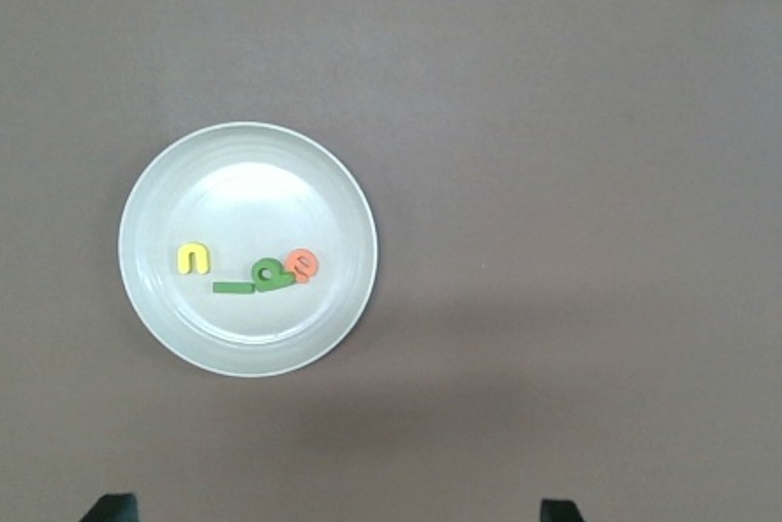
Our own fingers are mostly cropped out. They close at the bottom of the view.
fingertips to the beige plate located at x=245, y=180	16 inches
